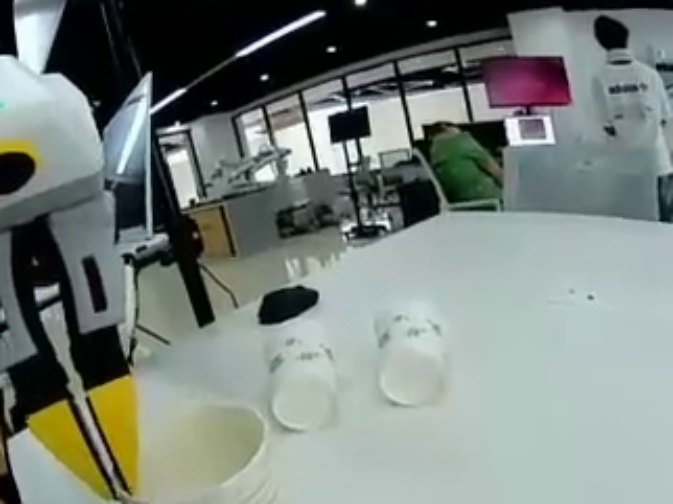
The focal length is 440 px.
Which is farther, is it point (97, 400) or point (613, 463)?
point (613, 463)

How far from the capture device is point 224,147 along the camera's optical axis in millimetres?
5680

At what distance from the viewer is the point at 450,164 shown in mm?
2275

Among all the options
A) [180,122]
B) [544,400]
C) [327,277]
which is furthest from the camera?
[180,122]

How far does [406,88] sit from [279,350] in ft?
18.791

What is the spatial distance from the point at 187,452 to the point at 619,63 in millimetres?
2474

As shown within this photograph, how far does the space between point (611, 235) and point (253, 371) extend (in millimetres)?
773

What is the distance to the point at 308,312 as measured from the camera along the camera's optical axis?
63.0 cm

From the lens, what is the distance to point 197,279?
76.6cm

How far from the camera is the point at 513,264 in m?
0.694

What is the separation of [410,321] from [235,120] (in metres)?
5.889

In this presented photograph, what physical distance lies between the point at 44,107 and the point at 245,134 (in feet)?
19.655

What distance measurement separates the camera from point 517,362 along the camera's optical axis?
0.395 m

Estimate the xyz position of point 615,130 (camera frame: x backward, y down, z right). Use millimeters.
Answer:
(-1917, -720, 1441)

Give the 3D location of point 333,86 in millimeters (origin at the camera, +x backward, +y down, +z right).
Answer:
(-5678, -2258, -5)

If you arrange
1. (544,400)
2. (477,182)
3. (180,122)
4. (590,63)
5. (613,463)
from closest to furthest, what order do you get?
(613,463)
(544,400)
(477,182)
(590,63)
(180,122)

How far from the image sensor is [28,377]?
14.6cm

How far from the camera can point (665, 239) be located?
2.421ft

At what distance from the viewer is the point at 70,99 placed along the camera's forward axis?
0.456 ft

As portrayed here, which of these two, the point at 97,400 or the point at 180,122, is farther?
the point at 180,122

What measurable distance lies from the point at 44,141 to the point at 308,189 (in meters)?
5.380

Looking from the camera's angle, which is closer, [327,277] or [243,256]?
[327,277]

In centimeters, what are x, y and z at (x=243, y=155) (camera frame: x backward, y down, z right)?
(-580.3, -133.9, -121.8)
